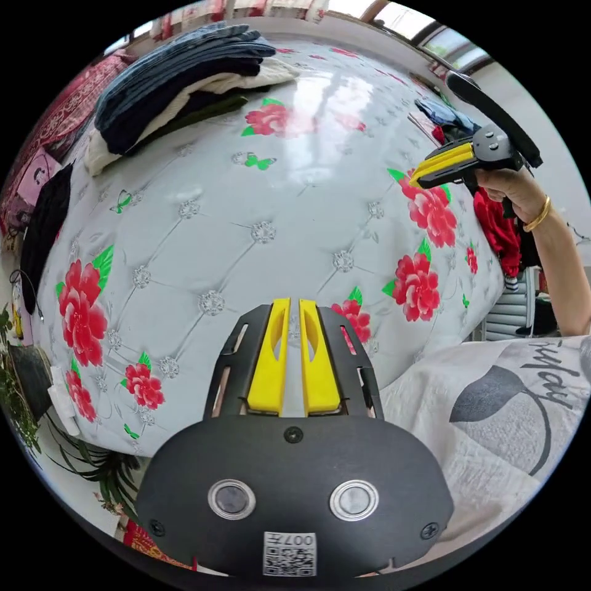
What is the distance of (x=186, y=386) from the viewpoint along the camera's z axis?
0.762 ft

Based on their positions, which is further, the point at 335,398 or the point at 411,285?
the point at 411,285

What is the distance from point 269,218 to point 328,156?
0.195 metres

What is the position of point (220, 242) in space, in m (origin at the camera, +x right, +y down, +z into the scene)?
(-0.118, -0.090, 0.243)

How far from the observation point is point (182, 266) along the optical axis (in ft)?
0.761

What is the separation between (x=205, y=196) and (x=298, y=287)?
0.221m

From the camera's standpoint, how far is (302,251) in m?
0.265

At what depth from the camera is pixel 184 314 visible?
233 millimetres

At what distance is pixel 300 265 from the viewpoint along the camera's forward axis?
26.4 centimetres

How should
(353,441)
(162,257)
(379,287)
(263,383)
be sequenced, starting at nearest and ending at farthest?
(353,441) < (263,383) < (162,257) < (379,287)

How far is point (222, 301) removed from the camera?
0.245 meters

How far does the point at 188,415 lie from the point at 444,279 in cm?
60.9

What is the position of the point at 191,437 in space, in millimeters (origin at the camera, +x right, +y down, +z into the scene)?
(-36, 46, 41)

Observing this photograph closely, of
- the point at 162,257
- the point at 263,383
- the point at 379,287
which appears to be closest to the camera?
the point at 263,383

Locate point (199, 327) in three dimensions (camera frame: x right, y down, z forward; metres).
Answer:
(-0.149, 0.039, 0.238)

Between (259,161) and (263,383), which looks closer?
(263,383)

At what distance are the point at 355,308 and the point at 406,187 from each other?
12.66 inches

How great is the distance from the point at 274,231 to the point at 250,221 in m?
0.042

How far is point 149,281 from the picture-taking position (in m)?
0.220

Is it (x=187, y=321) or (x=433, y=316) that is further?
(x=433, y=316)

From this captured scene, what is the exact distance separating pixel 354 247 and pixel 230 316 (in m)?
0.231

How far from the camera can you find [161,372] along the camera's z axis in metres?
0.224

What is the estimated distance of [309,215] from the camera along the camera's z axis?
267 mm
